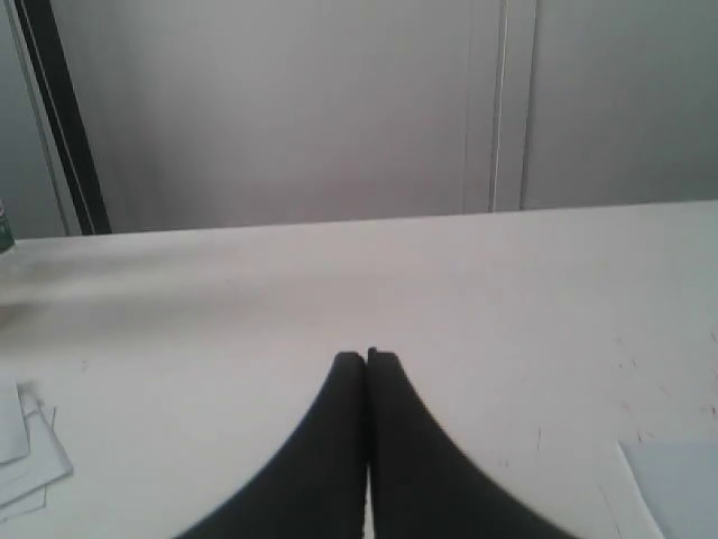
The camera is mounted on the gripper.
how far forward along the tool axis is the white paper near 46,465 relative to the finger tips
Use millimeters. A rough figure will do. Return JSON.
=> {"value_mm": 201}
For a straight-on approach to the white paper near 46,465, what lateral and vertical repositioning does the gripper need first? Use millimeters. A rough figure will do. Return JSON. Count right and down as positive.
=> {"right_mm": -213, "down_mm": 201}
